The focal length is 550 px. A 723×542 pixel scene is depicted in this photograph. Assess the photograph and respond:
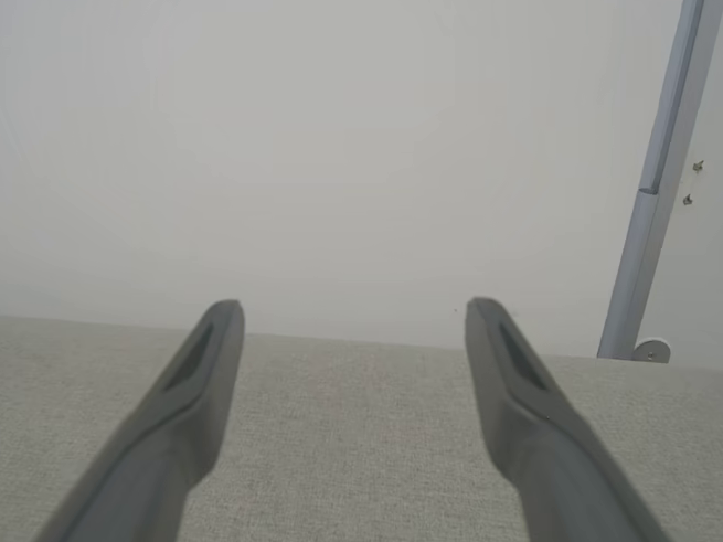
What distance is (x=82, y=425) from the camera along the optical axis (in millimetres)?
340

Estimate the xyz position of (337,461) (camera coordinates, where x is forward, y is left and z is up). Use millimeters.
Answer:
(317, 14, -107)

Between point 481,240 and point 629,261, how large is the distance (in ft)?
0.524

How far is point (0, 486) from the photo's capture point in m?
0.300

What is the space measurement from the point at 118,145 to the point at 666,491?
0.514m

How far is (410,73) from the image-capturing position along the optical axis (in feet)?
1.640

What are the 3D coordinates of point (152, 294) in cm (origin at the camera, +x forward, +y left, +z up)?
(57.9, 22.3, -2.5)

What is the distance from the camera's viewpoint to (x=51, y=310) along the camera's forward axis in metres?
0.584

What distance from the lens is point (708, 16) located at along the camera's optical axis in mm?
486

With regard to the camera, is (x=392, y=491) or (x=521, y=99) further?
(x=521, y=99)

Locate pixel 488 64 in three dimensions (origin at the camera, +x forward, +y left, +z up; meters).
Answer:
(0.499, -0.119, 0.193)

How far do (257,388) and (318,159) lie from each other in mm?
245

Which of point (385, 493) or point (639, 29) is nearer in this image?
point (385, 493)

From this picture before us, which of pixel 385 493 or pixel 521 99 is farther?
pixel 521 99

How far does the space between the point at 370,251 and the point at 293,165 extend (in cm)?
11.9

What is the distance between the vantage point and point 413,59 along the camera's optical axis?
495mm

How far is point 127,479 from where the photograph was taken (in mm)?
80

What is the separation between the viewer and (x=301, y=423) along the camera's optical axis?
0.344 meters

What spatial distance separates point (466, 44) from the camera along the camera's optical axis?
0.492 metres

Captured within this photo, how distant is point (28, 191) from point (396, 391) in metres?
0.426

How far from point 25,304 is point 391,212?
1.335 feet
